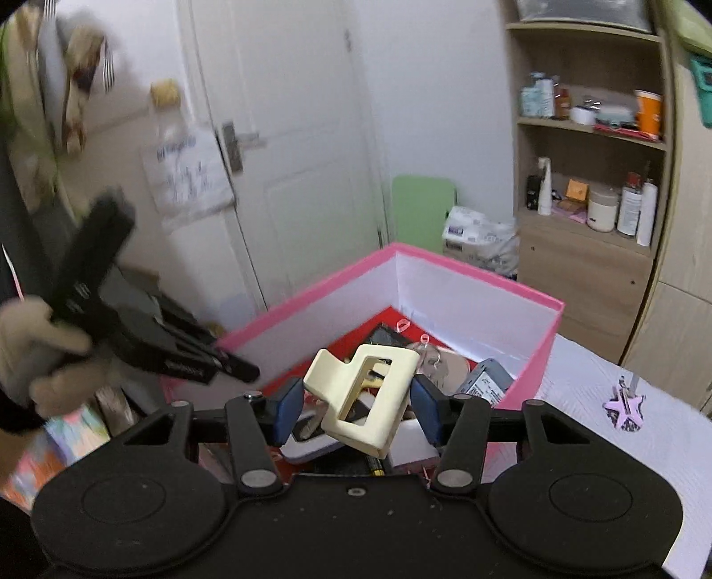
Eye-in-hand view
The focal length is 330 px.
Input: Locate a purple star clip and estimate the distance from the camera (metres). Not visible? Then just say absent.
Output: 623,408, 0.25 metres
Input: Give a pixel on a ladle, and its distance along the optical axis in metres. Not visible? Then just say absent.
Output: absent
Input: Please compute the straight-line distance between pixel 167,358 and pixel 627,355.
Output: 1.16 metres.
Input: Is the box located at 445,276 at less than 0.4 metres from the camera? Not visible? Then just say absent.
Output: Yes.
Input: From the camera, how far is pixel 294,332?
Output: 0.32 metres.
